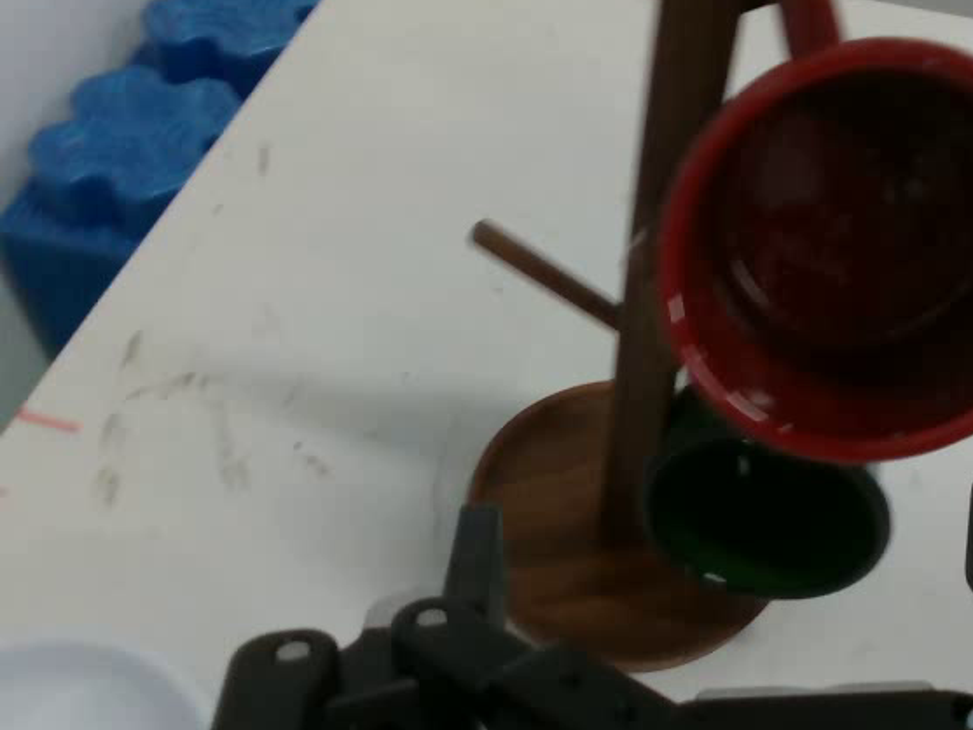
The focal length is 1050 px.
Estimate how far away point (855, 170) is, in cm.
30.5
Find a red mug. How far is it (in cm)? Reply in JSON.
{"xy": [874, 243], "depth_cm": 31.7}
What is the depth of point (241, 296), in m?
0.560
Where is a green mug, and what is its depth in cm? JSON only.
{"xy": [760, 514], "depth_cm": 41.5}
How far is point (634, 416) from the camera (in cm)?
39.3
